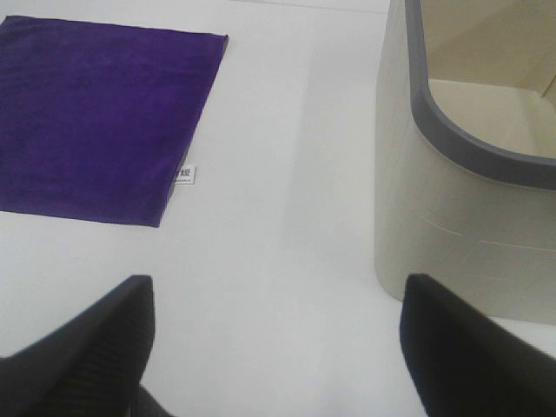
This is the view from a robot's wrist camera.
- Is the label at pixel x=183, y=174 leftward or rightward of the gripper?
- left
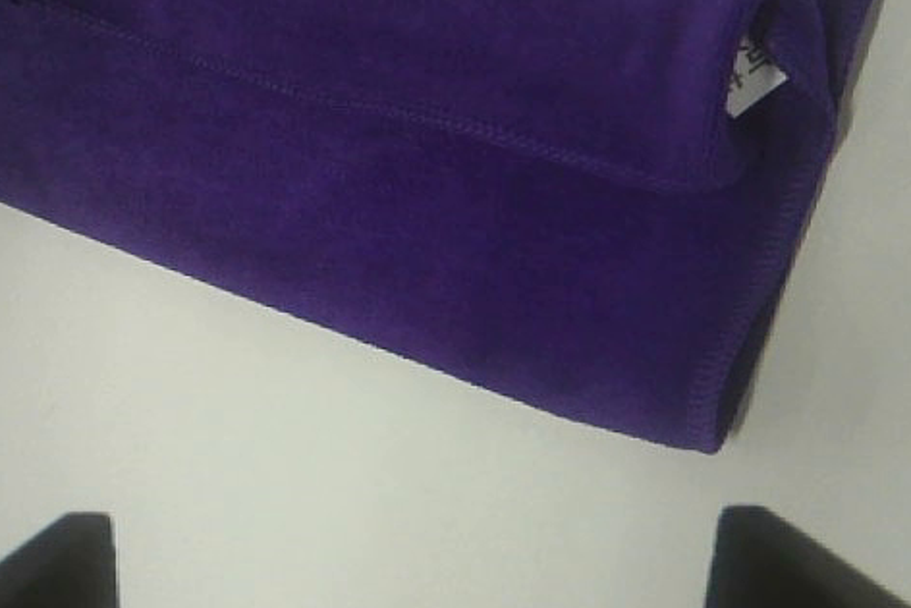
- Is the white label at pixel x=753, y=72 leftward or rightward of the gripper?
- right
